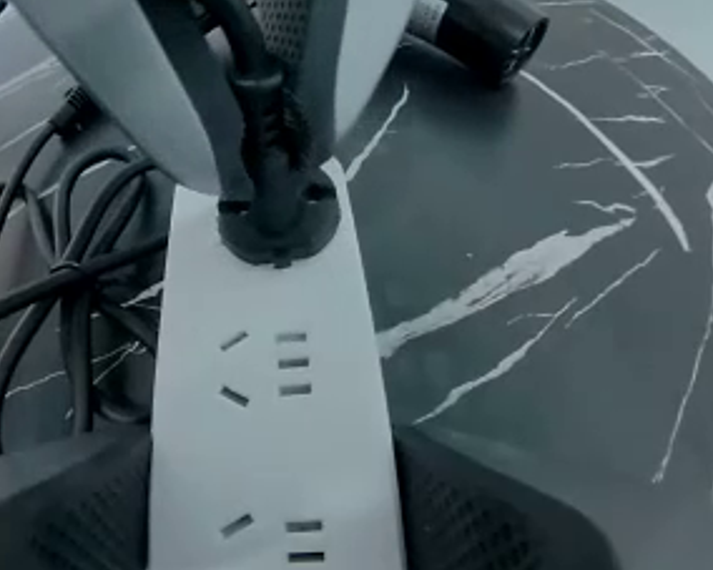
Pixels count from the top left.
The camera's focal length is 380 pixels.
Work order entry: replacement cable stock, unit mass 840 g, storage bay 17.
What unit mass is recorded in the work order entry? The recorded unit mass is 840 g.
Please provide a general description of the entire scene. A white power strip lies on a dark, marble-patterned surface, with a black plug held at its far end between parts of a gripper. Black cables are gathered to the left, and a dark cylindrical object lies near the top of the view. Dark textured parts are visible at both lower sides of the strip.
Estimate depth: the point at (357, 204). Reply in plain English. 14.9 cm.
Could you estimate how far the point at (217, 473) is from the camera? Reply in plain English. Looks like 8.0 cm.
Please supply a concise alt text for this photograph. A gripper holds a black plug at a white power strip on a dark marble-patterned surface.
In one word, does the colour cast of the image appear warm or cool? Cool
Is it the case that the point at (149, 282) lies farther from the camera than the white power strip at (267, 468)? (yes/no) yes
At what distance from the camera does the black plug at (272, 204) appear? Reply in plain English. Around 8.6 cm.
